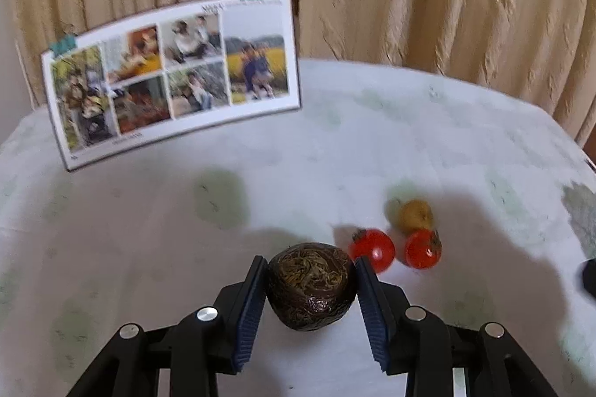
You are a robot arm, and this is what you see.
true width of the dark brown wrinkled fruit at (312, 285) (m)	0.04
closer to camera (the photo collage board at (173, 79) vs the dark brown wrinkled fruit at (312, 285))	dark brown wrinkled fruit
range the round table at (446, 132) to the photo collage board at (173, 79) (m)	0.32
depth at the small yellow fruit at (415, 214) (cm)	18
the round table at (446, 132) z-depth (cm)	30
